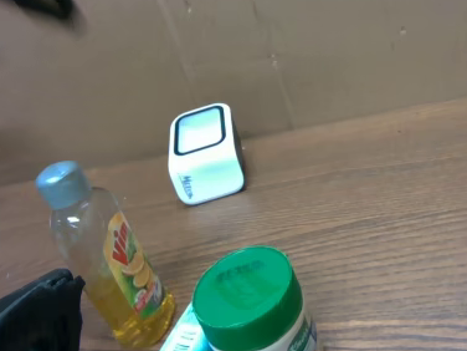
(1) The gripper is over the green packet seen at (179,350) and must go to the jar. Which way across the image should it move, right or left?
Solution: right
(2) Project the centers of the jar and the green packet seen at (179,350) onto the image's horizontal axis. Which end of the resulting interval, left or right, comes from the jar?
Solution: right
